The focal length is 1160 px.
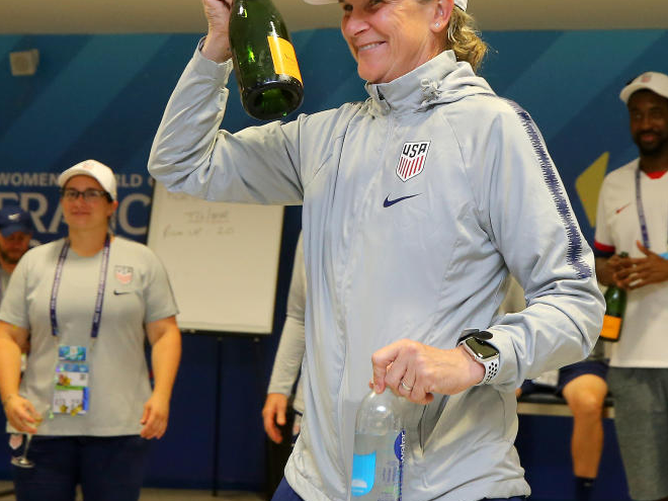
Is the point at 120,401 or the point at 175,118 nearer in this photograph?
the point at 175,118

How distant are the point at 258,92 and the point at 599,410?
433 centimetres

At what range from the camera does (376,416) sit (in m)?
1.68

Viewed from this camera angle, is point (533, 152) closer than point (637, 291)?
Yes

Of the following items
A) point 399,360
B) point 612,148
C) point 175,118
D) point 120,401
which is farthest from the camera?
point 612,148

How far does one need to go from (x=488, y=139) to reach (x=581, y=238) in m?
0.20

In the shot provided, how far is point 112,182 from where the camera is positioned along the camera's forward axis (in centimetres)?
422

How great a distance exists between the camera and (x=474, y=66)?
1962 millimetres

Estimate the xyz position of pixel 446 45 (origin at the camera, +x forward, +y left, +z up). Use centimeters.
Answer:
(190, -19, 34)

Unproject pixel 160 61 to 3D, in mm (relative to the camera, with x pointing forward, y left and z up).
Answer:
(7813, 1171, 1277)

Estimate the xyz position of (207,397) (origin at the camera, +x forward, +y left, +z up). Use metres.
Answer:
(7.68, 0.83, -0.97)

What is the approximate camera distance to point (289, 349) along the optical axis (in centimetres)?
435

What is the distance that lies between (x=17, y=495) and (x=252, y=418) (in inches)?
149

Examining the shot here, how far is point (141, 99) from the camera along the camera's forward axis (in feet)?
25.6

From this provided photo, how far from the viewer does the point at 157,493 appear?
24.8ft

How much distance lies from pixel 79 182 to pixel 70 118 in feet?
13.0

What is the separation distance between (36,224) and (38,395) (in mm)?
4127

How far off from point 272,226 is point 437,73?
553 centimetres

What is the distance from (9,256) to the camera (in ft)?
20.6

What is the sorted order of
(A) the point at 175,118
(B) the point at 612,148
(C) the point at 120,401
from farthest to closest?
1. (B) the point at 612,148
2. (C) the point at 120,401
3. (A) the point at 175,118

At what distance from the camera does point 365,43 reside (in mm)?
1850

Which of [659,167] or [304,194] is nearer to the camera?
[304,194]

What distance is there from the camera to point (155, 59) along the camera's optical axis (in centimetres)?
782
